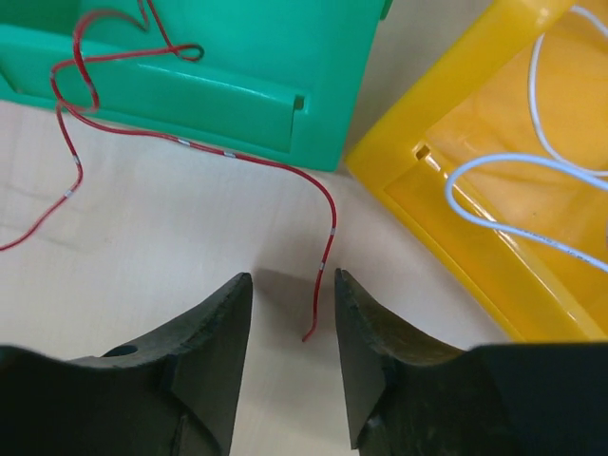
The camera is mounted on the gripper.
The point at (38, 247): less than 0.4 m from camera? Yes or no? Yes.
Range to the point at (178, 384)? 0.063 m.
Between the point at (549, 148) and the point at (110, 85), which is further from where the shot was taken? The point at (549, 148).
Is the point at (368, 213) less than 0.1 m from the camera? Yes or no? No.
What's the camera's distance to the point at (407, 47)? 0.134 m.
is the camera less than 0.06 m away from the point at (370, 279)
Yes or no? No.
